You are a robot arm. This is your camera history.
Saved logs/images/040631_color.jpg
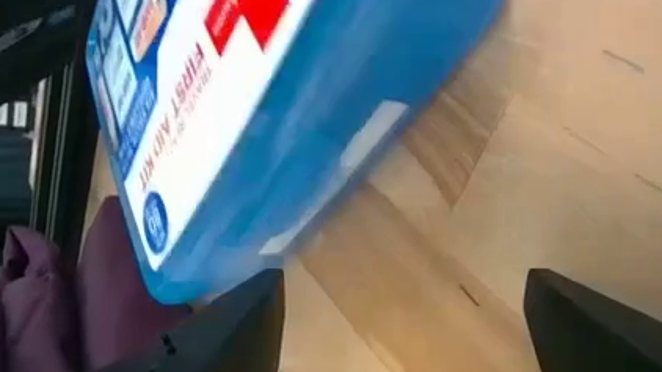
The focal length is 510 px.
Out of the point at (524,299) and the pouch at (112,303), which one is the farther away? The pouch at (112,303).
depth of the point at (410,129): Approximately 14.3 cm.
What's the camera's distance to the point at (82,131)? Approximately 36.5 cm.
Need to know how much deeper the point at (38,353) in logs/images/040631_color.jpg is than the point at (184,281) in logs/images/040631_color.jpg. Approximately 7.1 cm.
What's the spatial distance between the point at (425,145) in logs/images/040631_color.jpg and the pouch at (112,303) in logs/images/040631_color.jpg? Approximately 17.5 cm.
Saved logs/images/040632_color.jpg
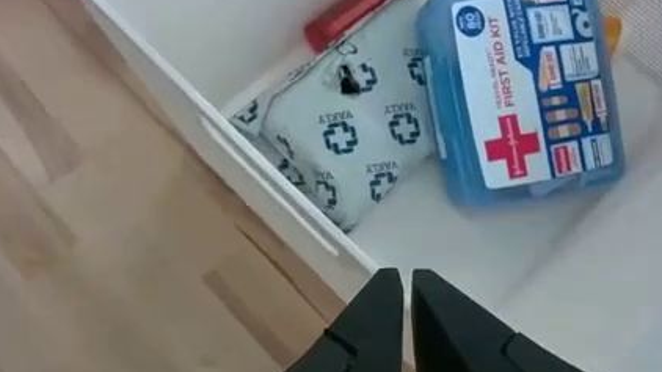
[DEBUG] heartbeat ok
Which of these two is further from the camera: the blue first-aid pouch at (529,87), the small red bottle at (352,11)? The small red bottle.
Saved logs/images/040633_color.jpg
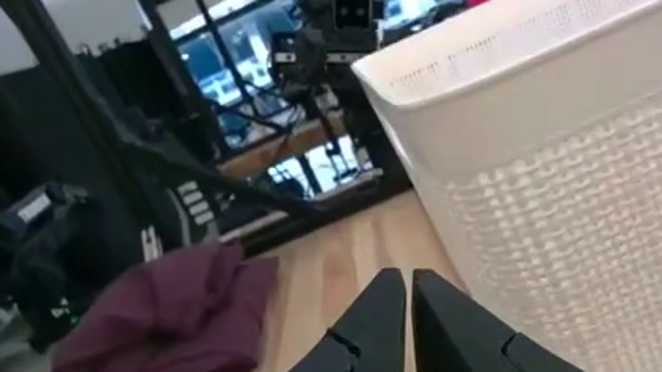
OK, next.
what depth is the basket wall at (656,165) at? Approximately 16.3 cm.
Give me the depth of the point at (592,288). Approximately 17.7 cm.
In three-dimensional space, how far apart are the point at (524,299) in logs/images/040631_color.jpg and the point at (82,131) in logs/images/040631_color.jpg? Approximately 34.0 cm.
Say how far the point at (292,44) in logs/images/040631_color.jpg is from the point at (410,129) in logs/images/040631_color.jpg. Approximately 4.9 cm.
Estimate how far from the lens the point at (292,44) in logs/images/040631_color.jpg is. Approximately 10.7 cm.
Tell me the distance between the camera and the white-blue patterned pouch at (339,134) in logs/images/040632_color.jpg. Approximately 36.3 cm.
